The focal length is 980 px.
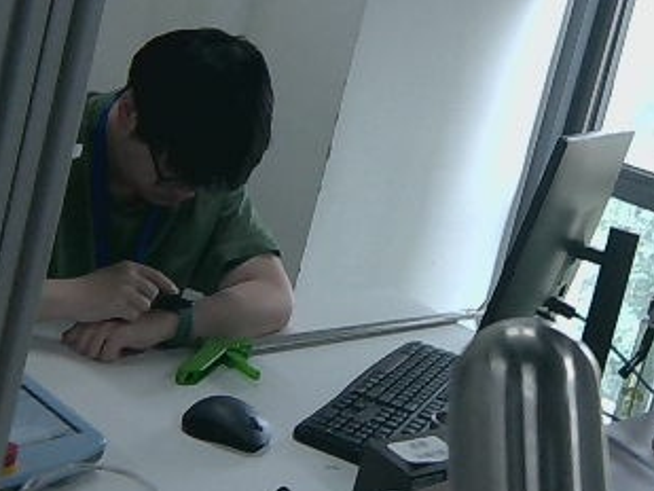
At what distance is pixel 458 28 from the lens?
2733mm

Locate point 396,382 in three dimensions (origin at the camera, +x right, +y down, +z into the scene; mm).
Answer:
(102, 198, 1448)

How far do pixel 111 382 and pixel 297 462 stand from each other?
270mm

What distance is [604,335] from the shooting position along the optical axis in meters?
1.277

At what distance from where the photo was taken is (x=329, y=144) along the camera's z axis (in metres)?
2.519

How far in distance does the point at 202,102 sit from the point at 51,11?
32.09 inches

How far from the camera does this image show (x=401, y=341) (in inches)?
66.08

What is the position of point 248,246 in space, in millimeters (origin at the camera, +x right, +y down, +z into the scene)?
(-125, 1, 1642)

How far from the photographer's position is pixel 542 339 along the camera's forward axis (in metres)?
0.148

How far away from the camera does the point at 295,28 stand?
8.451 feet

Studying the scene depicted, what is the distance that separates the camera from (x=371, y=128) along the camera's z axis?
2606 millimetres

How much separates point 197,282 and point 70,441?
1.937ft

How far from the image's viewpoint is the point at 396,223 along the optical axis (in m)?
2.835

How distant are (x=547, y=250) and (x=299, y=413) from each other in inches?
15.69

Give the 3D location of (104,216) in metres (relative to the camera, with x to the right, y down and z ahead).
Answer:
(-0.319, -0.044, 1.493)

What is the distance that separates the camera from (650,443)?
1207mm
